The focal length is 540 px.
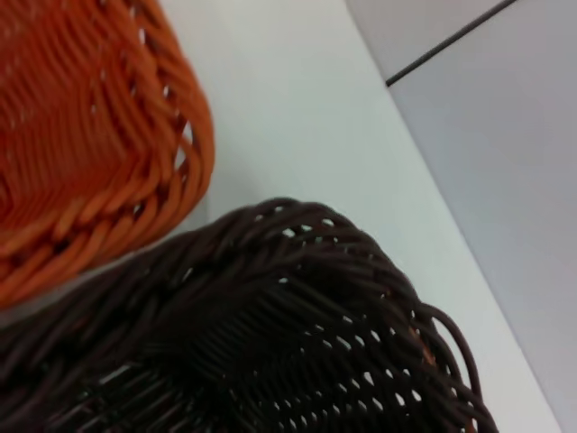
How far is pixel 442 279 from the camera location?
31.0cm

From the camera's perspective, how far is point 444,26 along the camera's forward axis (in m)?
0.29

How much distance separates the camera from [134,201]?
0.402 ft

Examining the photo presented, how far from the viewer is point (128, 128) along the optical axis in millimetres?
141

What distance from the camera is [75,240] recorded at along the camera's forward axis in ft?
0.37

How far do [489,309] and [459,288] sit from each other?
2.7 centimetres

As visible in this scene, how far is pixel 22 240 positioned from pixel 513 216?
0.859 ft

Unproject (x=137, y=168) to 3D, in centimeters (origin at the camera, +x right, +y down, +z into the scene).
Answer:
(-3.8, -1.2, 13.3)

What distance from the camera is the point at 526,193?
293 millimetres

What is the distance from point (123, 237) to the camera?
0.12m

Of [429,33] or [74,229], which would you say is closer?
[74,229]

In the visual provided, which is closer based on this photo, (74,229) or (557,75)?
(74,229)

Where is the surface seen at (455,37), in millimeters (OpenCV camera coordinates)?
(85, -95, 289)

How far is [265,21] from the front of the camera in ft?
0.94

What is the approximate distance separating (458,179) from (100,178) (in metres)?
0.23

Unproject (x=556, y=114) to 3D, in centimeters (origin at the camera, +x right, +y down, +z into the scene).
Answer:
(12.7, -5.0, 26.8)

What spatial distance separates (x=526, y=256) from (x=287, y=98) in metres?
0.16

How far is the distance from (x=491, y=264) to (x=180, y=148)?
0.790ft

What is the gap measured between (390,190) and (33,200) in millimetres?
193

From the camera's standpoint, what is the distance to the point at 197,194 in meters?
0.13

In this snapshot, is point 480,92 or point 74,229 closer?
point 74,229
